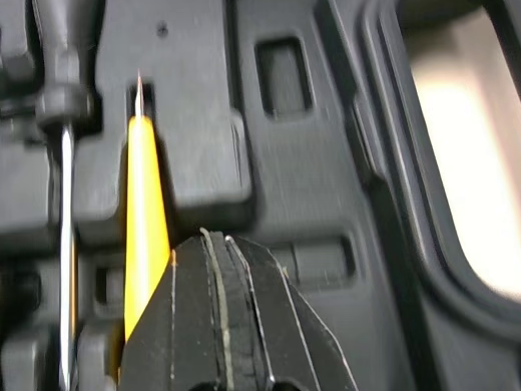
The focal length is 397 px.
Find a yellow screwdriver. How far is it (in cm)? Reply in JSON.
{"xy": [145, 210], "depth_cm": 10.0}
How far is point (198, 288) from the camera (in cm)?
7.0
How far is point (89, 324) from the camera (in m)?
0.104
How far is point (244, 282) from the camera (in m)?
0.072
